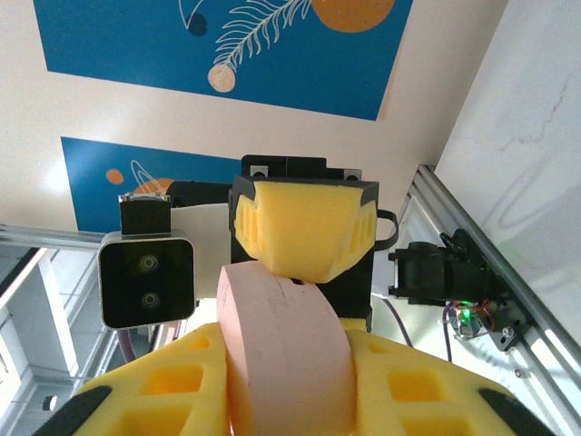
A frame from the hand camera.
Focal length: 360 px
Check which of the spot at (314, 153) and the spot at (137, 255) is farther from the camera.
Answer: spot at (314, 153)
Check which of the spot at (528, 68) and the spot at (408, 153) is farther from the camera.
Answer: spot at (408, 153)
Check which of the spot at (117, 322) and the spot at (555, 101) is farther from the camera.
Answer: spot at (555, 101)
